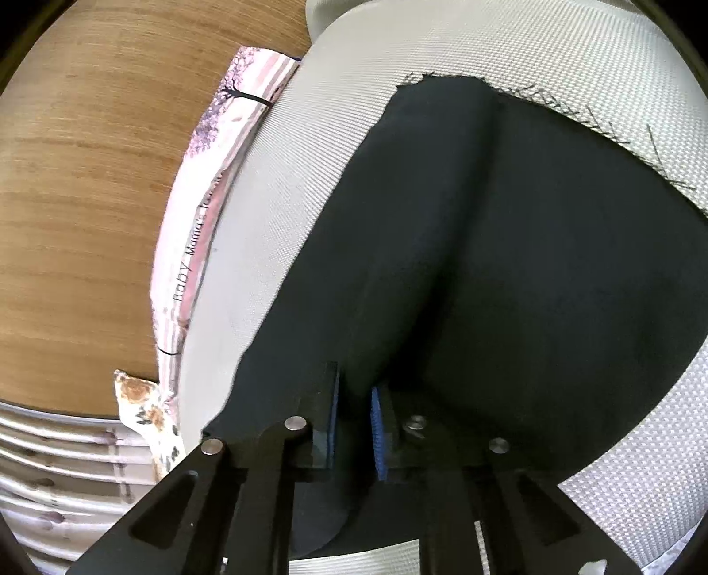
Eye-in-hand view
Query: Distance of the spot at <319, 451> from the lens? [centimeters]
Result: I'd say 7cm.
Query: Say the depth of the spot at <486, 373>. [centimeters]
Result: It's 10cm away.
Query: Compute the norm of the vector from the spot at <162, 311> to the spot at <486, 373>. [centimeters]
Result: That's roughly 59cm.
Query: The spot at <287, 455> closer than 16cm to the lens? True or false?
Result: True
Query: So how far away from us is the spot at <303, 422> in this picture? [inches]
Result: 3in from the camera.
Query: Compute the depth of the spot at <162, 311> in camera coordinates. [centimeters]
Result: 48cm.
